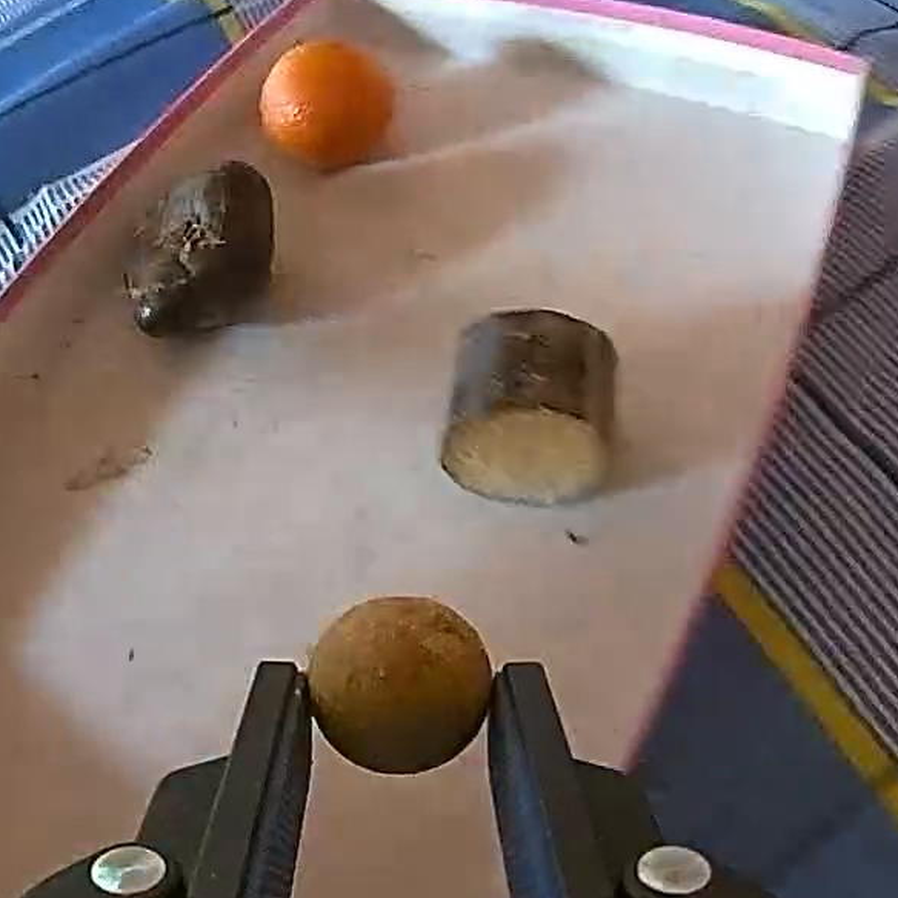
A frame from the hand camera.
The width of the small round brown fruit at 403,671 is 0.023 m.
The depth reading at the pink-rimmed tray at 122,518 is 0.222 m.
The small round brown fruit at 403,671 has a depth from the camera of 0.113 m.
